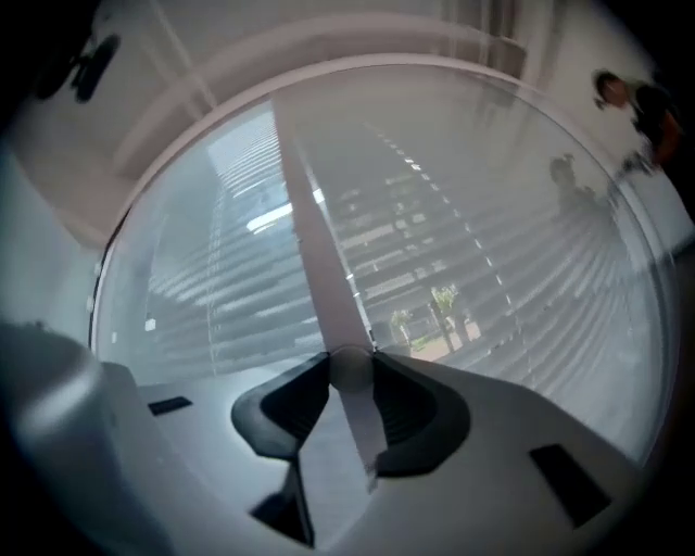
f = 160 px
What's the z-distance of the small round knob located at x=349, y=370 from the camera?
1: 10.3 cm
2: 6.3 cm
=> 1
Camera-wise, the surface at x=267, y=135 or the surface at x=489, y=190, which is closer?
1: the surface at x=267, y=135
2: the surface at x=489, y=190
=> 2
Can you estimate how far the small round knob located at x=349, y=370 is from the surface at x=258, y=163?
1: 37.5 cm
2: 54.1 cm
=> 1
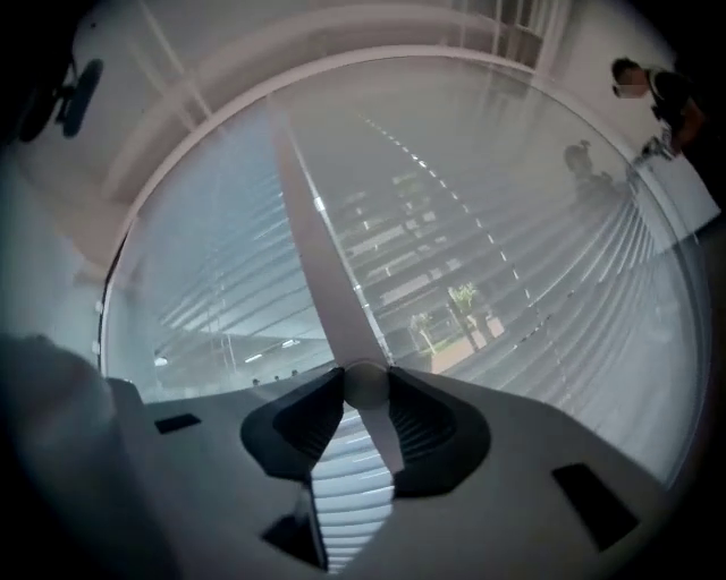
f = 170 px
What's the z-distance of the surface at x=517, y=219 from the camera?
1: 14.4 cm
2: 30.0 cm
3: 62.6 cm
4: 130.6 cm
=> 1
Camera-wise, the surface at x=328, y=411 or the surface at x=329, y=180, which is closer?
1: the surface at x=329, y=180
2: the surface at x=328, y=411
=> 2
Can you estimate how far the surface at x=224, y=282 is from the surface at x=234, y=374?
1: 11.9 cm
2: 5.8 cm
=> 1
